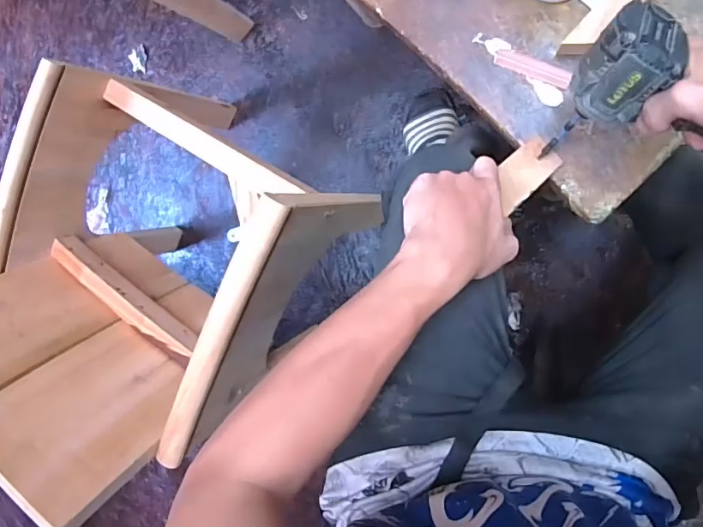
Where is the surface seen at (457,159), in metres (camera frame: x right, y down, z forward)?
(0.110, -0.111, 0.542)

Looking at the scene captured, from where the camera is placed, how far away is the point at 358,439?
524 mm

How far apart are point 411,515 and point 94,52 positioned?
1.499 meters

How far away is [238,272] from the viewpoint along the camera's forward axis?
1.827 ft

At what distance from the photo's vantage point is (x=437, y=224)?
399mm

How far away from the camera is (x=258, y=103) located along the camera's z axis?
115.9 centimetres

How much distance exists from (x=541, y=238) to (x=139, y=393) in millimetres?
787

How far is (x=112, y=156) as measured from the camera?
132.5cm

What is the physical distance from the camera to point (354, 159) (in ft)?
3.645

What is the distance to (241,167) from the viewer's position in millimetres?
727

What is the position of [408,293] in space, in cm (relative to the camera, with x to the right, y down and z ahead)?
(4.0, 2.2, 37.3)

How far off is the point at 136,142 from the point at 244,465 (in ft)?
3.864

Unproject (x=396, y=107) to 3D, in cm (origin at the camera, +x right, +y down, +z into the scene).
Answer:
(8.7, -32.4, 106.4)

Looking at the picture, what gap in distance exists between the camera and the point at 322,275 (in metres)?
1.136

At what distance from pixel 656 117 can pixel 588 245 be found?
0.719 meters

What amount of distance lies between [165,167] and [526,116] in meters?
1.007

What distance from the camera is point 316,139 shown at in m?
1.129

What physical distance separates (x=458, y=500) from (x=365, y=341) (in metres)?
0.158
